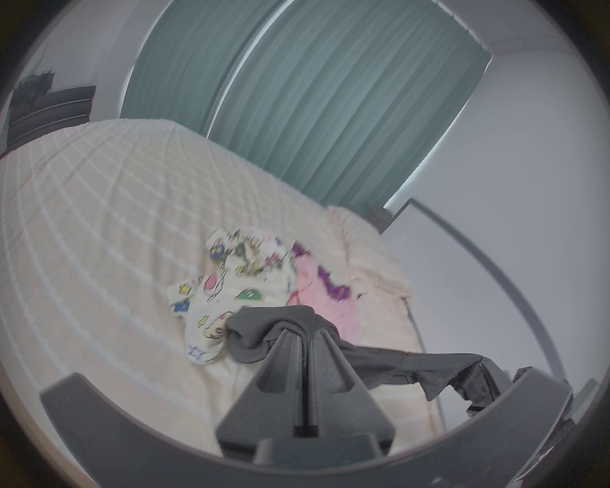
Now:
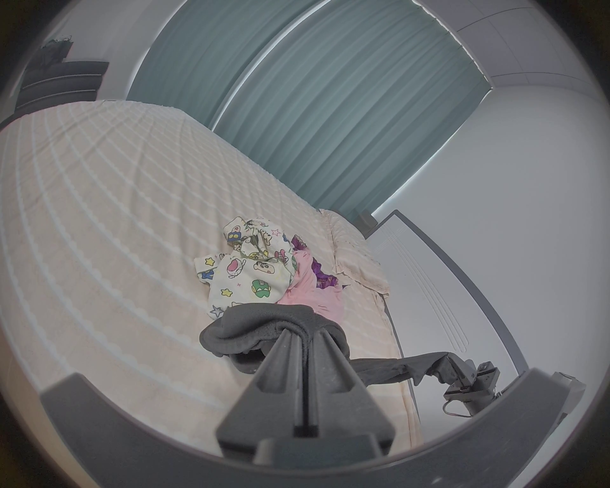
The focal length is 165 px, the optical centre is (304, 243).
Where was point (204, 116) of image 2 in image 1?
[197, 123]
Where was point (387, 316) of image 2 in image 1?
[411, 323]
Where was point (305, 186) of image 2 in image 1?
[310, 183]
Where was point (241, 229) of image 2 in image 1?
[225, 240]
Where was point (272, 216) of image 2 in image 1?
[270, 220]
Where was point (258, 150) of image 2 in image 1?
[256, 150]
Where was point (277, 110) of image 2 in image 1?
[270, 106]
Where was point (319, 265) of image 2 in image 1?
[328, 274]
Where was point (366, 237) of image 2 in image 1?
[381, 232]
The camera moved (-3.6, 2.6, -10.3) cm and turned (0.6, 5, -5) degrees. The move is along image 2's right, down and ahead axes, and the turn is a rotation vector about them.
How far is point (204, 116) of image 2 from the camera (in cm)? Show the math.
Same point in image 1: (197, 123)
Lens distortion: too large to triangulate
Depth ≈ 119.4 cm
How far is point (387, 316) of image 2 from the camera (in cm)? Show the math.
Same point in image 1: (411, 323)
Lens distortion: too large to triangulate
Depth ≈ 77.6 cm
